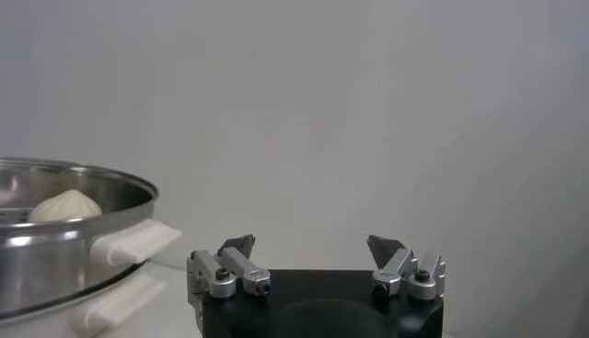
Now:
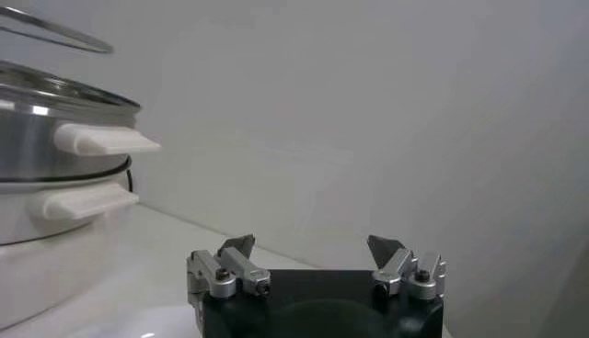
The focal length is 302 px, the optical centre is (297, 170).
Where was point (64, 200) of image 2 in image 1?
[103, 308]
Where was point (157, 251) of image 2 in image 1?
[184, 314]
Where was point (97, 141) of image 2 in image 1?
[128, 251]
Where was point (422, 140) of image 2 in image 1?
[426, 172]
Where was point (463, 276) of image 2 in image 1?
[484, 299]
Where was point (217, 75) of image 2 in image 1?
[220, 130]
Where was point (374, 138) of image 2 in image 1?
[379, 174]
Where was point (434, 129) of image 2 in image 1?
[437, 160]
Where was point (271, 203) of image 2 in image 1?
[286, 247]
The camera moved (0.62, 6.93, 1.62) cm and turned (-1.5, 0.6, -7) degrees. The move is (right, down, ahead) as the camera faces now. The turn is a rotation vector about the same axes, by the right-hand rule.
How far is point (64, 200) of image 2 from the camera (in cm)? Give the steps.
Match in image 1: (103, 308)
Lens distortion: small
Corrected for the turn = (103, 308) rotated by (1.5, -0.6, 7) degrees = (86, 275)
Disparity in y = 275 − 200 = 75 px
Pixels from centre = 275 − 170 = 105 px
Depth = (focal length × move down − pixels from centre × move ahead) / disparity = (302 × 6.93 − 105 × 1.62) / 75 = (2092.86 − 170.1) / 75 = 1922.76 / 75 = 25.6 cm
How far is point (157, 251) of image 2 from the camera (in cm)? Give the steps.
Match in image 1: (184, 314)
Lens distortion: small
Corrected for the turn = (184, 314) rotated by (1.5, -0.6, 7) degrees = (166, 290)
Disparity in y = 290 − 251 = 39 px
Pixels from centre = 290 − 170 = 120 px
Depth = (focal length × move down − pixels from centre × move ahead) / disparity = (302 × 6.93 − 120 × 1.62) / 39 = (2092.86 − 194.4) / 39 = 1898.46 / 39 = 48.7 cm
